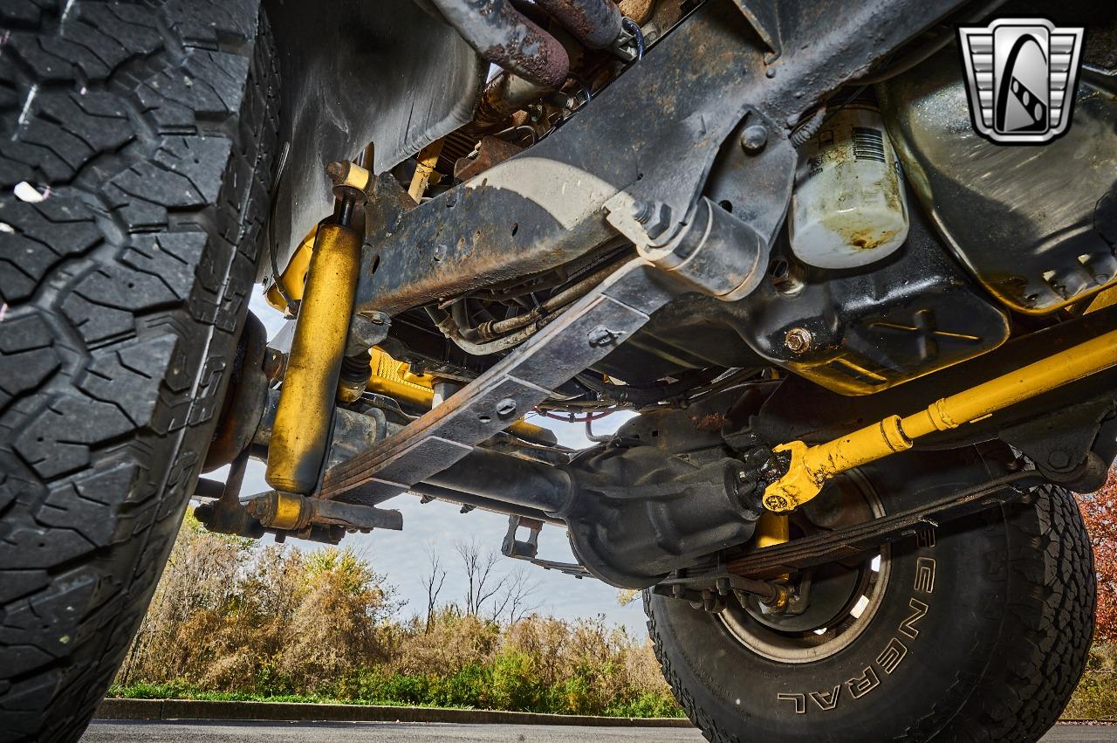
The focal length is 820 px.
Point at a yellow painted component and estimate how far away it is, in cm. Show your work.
Location: (315, 362)
Opposite edges: (288, 490), (342, 228)
Span in the image = sqrt((342 - 288)^2 + (490 - 228)^2) = 268 px
Physical span ≈ 29.0 cm
Depth = focal length * physical span / span in the image = 820 * 29.0 / 268 = 88.7 cm
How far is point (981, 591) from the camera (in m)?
1.046
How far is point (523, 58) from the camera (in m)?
0.751
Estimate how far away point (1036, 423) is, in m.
0.935
